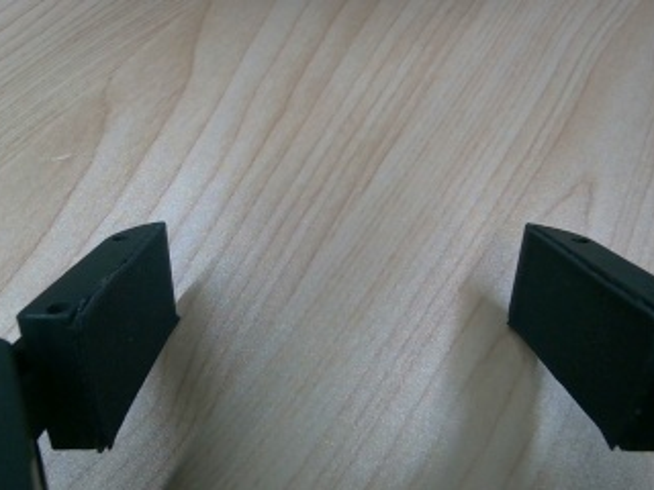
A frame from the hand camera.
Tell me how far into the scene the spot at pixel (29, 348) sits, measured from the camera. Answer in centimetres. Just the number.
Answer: 6.0
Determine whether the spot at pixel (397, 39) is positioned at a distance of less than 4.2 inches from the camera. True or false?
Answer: False
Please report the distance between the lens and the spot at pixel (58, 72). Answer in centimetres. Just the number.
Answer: 13.3
